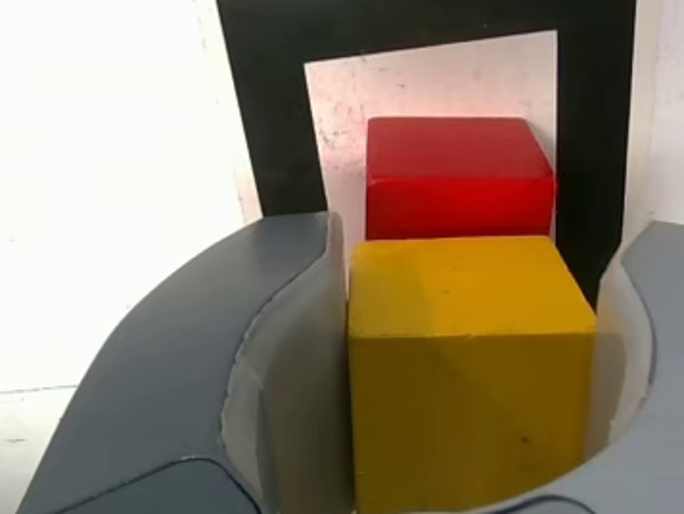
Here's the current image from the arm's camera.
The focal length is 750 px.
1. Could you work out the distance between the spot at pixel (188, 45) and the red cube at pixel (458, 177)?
7.5 centimeters
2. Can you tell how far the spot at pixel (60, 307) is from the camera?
22.3 centimeters
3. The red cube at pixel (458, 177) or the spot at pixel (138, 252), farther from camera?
the spot at pixel (138, 252)
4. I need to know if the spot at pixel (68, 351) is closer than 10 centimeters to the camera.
no
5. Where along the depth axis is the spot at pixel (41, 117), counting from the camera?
19.4 centimeters
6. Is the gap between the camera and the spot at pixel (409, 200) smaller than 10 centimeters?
no
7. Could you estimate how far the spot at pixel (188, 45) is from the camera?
18.4 centimeters
